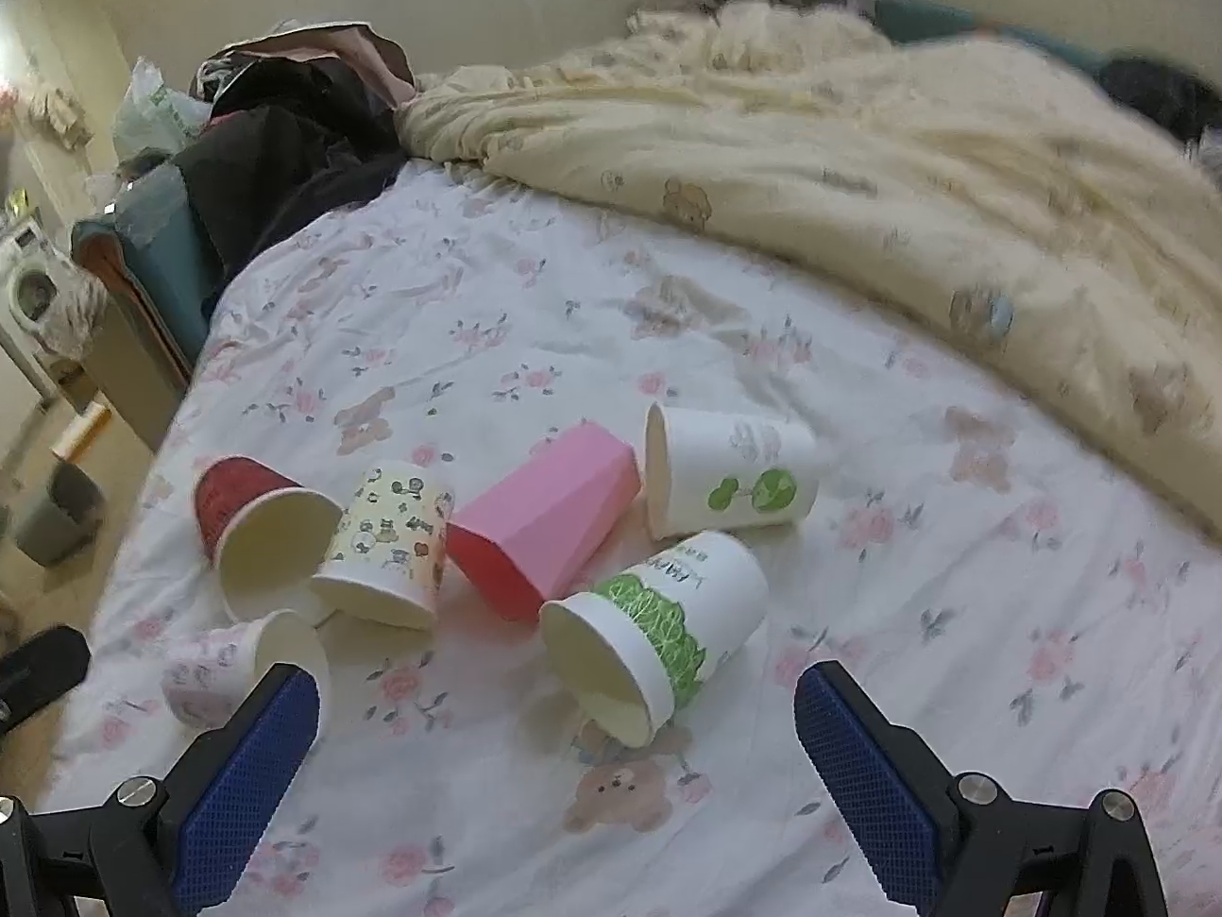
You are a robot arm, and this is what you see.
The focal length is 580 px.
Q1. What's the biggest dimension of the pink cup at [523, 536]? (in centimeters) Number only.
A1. 10.6

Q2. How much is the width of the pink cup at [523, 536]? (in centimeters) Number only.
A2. 5.6

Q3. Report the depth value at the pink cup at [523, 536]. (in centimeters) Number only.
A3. 26.0

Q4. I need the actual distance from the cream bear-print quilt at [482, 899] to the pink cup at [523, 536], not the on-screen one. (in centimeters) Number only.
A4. 16.3

